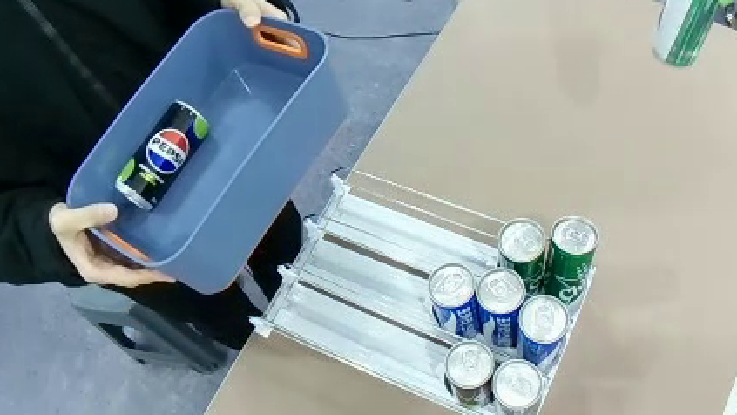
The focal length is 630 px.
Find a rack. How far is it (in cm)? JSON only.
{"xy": [352, 302], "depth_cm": 81.8}
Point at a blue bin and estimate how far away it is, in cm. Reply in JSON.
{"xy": [263, 86], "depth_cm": 71.2}
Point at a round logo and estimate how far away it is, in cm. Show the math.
Pixel: (166, 154)
Opposite edges: (168, 129), (168, 173)
Size in pixels = 173 - 129 = 44 px
True size ≈ 4.8 cm
Depth = focal length * true size / size in pixels = 630 * 4.8 / 44 = 68.7 cm
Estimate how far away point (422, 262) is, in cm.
82.4
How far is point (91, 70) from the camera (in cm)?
63.3
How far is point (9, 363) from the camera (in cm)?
188.5
